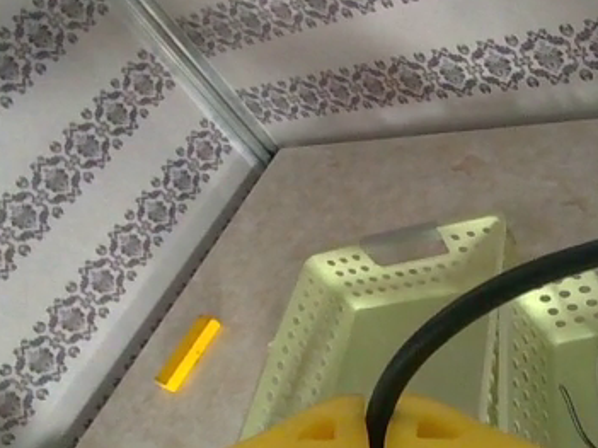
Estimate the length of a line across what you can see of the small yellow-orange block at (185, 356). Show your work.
Actual size ~ 9.0 cm
Edge pixels: (164, 388), (212, 319)
Apparent size = sqrt((212 - 164)**2 + (388 - 319)**2) = 84 px
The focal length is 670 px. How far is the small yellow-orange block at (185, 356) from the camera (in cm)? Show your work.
Depth = focal length * actual size / apparent size = 670 * 9.0 / 84 = 71.8 cm
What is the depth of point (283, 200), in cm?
90.8
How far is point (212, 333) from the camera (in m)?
0.774
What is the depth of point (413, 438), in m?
0.077
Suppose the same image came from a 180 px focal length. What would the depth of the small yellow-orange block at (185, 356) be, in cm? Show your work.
Depth = focal length * actual size / apparent size = 180 * 9.0 / 84 = 19.3 cm
